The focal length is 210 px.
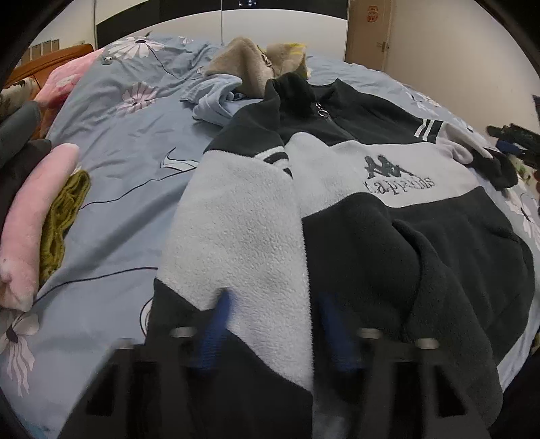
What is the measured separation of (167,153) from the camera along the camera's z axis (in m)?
0.27

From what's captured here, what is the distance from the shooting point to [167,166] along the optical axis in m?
0.25

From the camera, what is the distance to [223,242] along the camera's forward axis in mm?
122

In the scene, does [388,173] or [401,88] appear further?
[401,88]

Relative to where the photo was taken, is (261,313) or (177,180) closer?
(261,313)

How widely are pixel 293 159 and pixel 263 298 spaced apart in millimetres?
136

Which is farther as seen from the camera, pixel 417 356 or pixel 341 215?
pixel 341 215

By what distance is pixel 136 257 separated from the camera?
15.5cm

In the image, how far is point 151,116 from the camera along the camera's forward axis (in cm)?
34.1

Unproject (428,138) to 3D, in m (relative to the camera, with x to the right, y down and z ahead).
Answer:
(0.307, -0.192, 0.289)

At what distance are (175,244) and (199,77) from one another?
2.429 ft

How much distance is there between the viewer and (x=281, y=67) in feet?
1.21

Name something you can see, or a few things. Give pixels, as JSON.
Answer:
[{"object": "fleece jacket", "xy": [387, 216]}]

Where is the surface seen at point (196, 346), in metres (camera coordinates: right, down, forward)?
(-0.030, 0.043, 0.068)

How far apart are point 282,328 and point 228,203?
0.279 feet

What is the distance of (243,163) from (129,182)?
19.8cm

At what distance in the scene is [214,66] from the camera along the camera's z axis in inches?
12.13

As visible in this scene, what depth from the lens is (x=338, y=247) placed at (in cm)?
12.0
